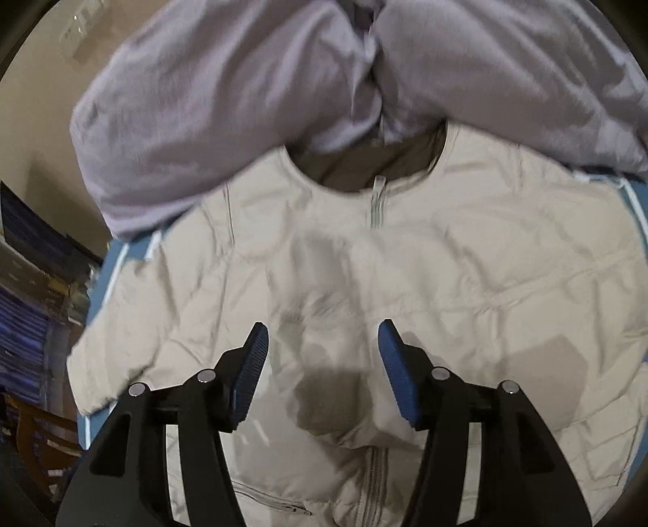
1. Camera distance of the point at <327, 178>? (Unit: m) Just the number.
0.26
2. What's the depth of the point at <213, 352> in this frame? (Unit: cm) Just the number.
21
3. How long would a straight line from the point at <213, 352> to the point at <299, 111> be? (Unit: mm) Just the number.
265
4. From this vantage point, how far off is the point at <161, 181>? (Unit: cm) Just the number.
28
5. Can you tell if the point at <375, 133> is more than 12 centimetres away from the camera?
yes
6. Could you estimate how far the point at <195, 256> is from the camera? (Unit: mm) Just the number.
273
